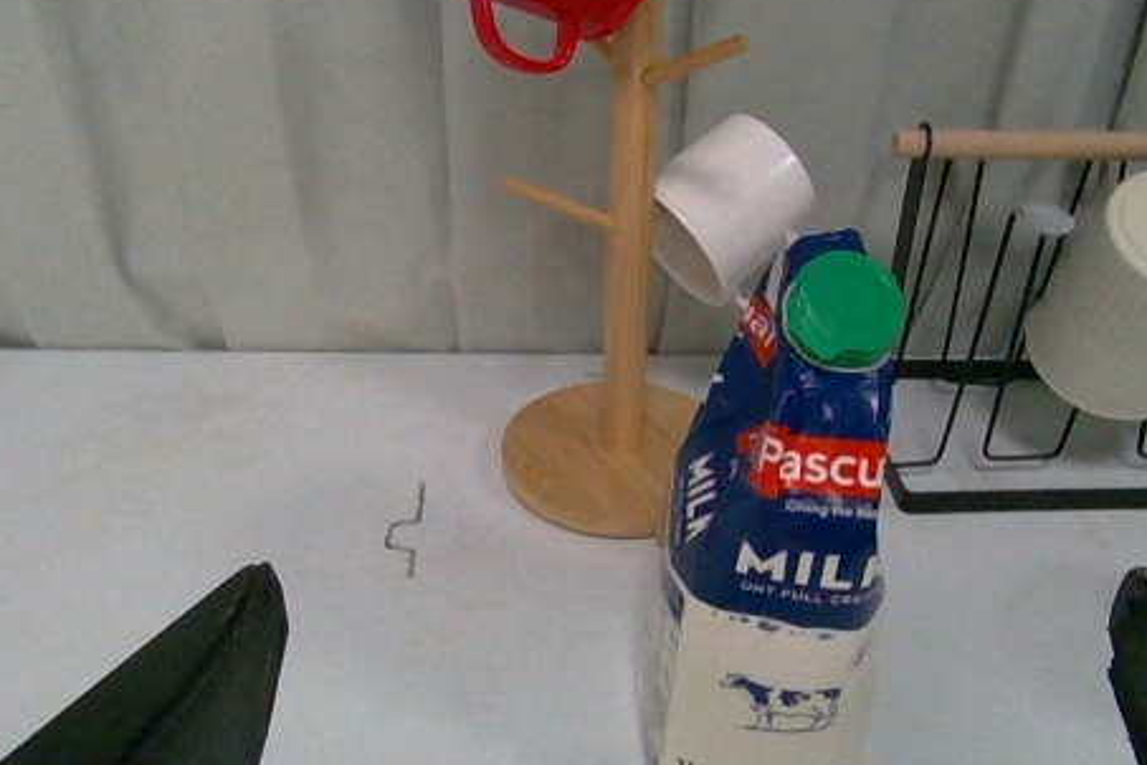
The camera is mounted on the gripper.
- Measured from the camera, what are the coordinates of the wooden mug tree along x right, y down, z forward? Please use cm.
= 0.2, 4.5, 52.6
